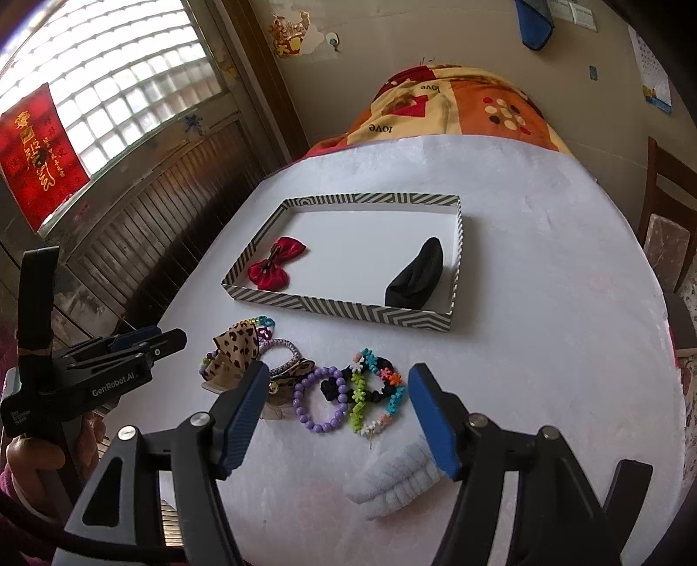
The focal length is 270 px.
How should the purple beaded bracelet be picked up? Gently, without stretching it
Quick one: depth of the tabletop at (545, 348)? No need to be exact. Roughly 0.22 m.
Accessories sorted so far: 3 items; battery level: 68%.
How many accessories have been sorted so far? So far, 3 items have been sorted.
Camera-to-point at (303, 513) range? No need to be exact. The depth is 0.19 m.
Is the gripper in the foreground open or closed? It is open
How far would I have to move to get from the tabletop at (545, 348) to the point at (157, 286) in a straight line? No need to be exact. 0.72 m or so.
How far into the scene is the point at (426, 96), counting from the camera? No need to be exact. The camera is 0.53 m from the point at (426, 96).
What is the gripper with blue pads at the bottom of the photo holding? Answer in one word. Nothing
